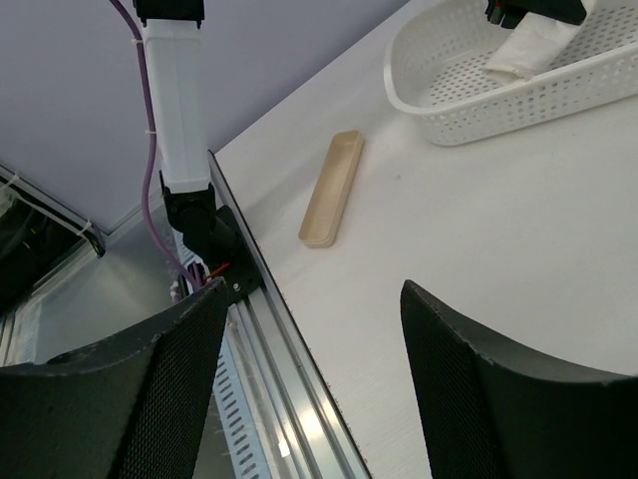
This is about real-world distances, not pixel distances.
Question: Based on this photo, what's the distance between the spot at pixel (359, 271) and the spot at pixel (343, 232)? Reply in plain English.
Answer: 7.0 centimeters

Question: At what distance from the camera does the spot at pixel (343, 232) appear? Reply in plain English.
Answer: The depth is 52.1 centimeters.

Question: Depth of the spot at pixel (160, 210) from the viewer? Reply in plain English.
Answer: I'd say 78.3 centimeters.

